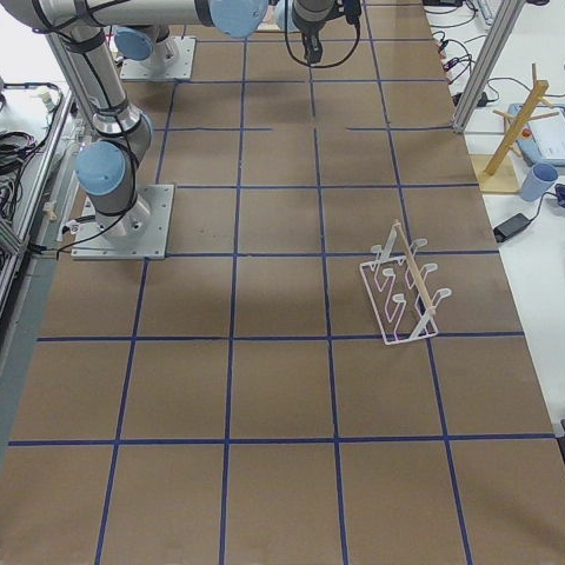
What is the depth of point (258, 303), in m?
1.11
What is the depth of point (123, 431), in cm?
95.7
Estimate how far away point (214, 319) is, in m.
1.09
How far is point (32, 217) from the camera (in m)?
2.09
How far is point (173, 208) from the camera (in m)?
1.25
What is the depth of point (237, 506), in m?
0.89
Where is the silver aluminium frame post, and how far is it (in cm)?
(504, 24), 110.3 cm
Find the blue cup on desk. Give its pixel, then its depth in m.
(538, 180), 1.289 m
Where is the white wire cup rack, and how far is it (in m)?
(396, 281), 1.139 m
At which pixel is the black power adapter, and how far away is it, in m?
(502, 231), 1.284 m
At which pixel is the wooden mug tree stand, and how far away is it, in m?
(496, 171), 1.394 m
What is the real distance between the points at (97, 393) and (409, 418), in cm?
70.9
